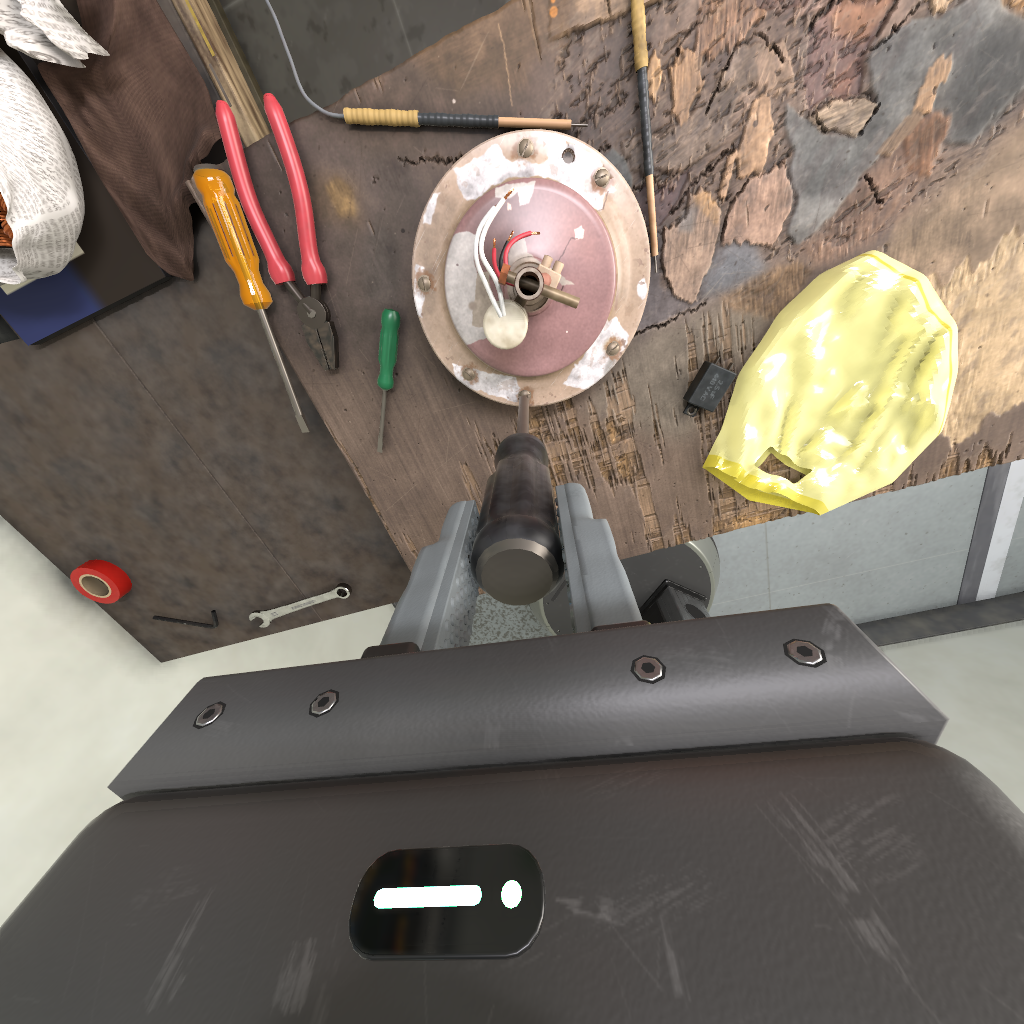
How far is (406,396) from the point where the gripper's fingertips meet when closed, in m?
0.278

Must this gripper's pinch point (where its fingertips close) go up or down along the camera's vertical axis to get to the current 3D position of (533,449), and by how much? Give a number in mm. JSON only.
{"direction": "up", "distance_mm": 31}

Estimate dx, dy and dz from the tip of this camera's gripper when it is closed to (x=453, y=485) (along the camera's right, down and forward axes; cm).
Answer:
(-6.7, -3.0, 27.5)

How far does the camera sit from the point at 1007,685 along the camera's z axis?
1132 mm

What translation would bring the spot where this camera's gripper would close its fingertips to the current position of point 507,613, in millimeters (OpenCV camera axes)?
(-20, 380, 1316)

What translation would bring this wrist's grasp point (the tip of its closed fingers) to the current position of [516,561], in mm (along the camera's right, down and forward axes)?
(-2, 13, -38)

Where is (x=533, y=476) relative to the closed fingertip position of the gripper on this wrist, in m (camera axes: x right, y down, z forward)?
(0.005, -0.015, 0.001)

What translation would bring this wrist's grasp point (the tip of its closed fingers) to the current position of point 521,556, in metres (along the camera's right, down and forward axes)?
(0.000, 0.012, -0.039)

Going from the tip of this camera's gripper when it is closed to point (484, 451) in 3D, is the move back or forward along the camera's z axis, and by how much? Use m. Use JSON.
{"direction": "forward", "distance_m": 0.255}

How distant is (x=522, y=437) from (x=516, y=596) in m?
0.095

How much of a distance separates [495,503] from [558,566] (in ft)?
0.102

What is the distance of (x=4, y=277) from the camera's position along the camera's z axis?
0.322 metres

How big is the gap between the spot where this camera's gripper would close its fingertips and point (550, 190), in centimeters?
23.8

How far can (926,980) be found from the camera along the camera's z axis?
0.028 meters

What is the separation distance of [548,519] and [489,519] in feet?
0.064

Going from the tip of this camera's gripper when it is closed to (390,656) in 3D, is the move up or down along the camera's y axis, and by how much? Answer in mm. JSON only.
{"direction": "down", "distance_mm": 24}

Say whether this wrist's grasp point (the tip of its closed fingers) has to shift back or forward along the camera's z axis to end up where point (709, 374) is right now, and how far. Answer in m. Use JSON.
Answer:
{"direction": "forward", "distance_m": 0.194}

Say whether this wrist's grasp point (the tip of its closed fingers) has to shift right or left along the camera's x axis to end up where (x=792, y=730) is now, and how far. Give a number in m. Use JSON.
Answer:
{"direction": "right", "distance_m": 0.029}

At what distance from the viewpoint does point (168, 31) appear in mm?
291

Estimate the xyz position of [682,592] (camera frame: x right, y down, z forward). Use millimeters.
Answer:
(455, 215, 1045)
